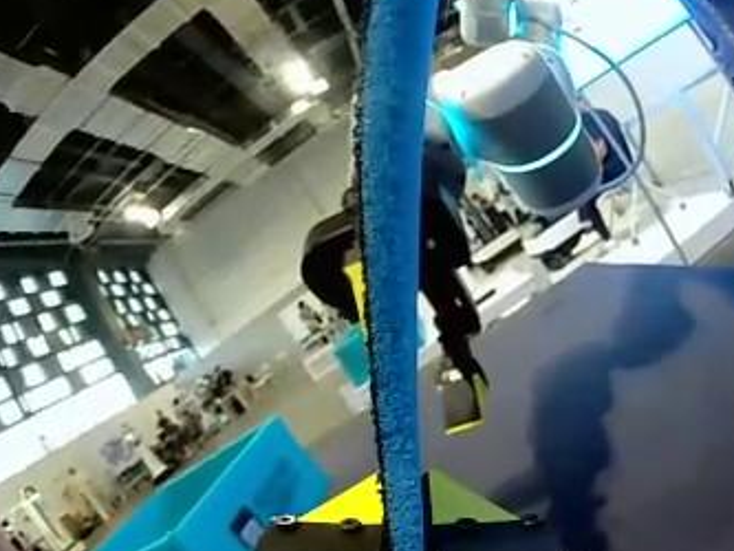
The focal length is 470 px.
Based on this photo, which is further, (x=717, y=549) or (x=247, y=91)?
(x=247, y=91)

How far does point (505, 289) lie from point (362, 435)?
0.849 m

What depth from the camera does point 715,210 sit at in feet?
7.779

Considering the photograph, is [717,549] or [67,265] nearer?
[717,549]

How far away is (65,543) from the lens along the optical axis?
203.20 inches

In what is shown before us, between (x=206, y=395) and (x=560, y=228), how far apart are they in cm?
708.7

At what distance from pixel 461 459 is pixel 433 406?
23.4 cm

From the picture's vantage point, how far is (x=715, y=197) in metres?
2.560

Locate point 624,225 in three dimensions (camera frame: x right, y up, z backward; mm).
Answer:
(2107, 430, -3408)

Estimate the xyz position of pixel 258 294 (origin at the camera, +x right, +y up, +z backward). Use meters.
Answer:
(-2.033, -0.341, -8.609)

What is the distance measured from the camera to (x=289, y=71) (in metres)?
7.385

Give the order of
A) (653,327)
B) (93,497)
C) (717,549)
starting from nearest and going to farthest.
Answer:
(717,549) → (653,327) → (93,497)

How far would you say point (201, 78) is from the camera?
680.4 centimetres

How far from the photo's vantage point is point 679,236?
242.8 cm

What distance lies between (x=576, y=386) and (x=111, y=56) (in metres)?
6.462

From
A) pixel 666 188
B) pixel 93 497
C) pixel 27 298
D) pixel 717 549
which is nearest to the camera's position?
pixel 717 549

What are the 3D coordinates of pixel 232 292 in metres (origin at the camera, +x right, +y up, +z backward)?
(-2.580, -0.300, -8.685)

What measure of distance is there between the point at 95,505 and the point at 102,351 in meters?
3.193

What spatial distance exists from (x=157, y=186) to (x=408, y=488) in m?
9.267

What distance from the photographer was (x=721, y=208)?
2.297 m

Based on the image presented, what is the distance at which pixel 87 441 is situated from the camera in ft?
21.921

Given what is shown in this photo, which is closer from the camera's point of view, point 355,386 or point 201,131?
point 355,386

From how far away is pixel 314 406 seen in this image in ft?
18.931
